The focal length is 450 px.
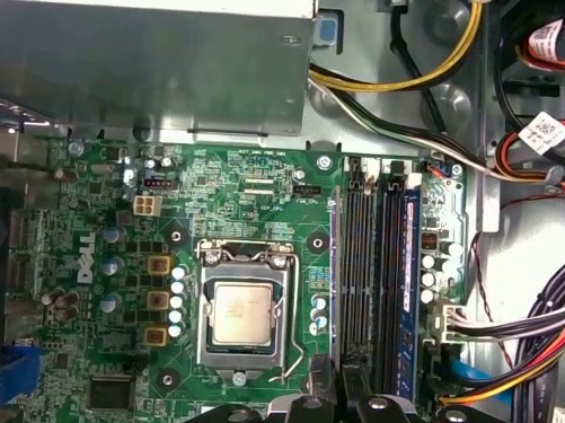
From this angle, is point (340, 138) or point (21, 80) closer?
point (21, 80)

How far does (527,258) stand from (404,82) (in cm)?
13.4

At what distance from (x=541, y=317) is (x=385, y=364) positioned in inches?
3.23

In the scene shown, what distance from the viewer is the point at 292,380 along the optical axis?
0.782ft

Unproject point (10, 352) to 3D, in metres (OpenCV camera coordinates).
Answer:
(-0.136, 0.070, 0.232)

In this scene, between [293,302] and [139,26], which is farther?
[293,302]

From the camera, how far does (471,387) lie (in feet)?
0.654

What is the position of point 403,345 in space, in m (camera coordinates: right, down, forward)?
(0.060, 0.067, 0.220)

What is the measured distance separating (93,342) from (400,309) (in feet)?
0.529

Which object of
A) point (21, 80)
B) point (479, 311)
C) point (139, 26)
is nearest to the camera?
point (139, 26)

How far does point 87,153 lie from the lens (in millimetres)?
244

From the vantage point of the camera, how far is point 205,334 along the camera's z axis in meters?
0.235

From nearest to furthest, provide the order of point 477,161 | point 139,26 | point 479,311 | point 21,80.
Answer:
point 139,26 → point 21,80 → point 477,161 → point 479,311

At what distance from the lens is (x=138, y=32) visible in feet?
0.379

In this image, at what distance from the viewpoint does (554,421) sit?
0.650ft

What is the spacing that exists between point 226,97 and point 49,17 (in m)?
0.076

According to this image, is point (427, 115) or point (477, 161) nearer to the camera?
point (477, 161)

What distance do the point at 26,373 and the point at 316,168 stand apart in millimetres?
180

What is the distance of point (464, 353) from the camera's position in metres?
0.247

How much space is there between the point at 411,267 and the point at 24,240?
7.92 inches

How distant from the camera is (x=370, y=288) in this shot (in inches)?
9.36

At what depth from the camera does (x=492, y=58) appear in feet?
0.809

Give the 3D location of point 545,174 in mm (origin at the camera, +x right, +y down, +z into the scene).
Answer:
(132, -19, 215)
